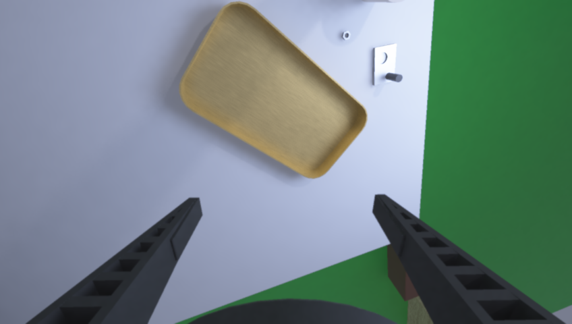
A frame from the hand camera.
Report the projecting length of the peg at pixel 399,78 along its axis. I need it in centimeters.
~3 centimeters
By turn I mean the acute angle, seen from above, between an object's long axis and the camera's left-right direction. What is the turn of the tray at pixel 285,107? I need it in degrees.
~37°
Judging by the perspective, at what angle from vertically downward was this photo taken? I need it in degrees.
~30°
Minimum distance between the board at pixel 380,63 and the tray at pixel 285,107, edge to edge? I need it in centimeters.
~5 centimeters
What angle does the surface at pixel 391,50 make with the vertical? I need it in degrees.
~90°
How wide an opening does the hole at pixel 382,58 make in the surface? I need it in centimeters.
~2 centimeters
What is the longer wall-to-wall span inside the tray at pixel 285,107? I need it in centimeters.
~33 centimeters
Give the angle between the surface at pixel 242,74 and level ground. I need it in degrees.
~0°
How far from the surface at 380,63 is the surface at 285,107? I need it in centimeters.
~21 centimeters
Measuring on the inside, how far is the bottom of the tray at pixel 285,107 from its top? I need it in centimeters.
~3 centimeters
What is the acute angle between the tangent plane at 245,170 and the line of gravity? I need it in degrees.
~90°
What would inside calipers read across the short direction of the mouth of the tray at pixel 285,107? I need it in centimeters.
~18 centimeters
